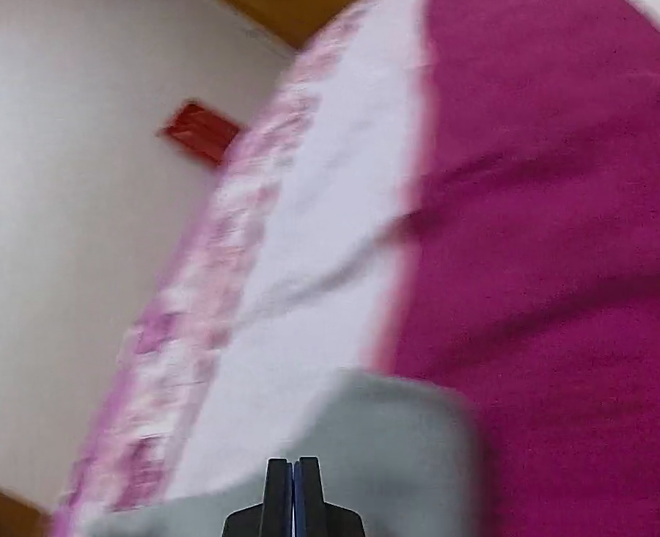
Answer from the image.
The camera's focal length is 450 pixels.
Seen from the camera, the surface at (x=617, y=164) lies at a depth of 14.2 centimeters.
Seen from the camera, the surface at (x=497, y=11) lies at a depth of 31.9 centimeters.
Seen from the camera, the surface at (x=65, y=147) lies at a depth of 177.0 centimeters.
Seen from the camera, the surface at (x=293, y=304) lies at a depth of 29.0 centimeters.
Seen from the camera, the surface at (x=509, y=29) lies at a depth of 28.1 centimeters.
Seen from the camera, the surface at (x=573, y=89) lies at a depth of 18.8 centimeters.
